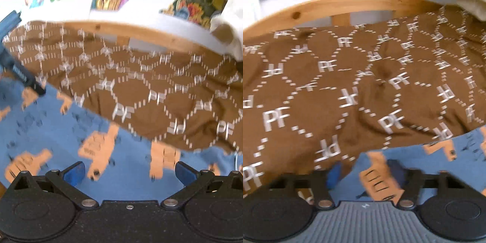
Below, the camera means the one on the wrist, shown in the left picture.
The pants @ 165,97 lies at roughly 263 mm from the camera.
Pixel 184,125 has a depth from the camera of 227 mm.
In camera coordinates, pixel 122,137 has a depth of 217 mm.
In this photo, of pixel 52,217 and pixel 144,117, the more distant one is pixel 144,117.
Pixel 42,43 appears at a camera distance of 367 mm.
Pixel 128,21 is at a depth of 470 mm.
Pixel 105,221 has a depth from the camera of 43 mm.
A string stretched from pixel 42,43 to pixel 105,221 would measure 516 mm.
